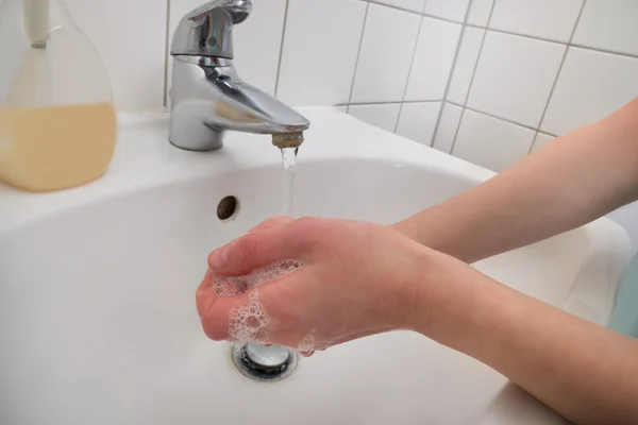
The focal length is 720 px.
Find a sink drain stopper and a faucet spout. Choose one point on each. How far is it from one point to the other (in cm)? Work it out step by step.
Sink drain stopper: pixel (264, 361), depth ≈ 66.8 cm
Faucet spout: pixel (221, 105), depth ≈ 61.2 cm
Difference in the image plane ≈ 23.3 cm
Depth difference = 66.8 − 61.2 = 5.6 cm
Straight-line distance = √(difference in the image plane² + depth difference²) = √(23.3² + 5.6²) = 24.0 cm
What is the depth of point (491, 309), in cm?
46.2
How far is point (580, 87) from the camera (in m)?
0.877
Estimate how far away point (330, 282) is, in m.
0.459
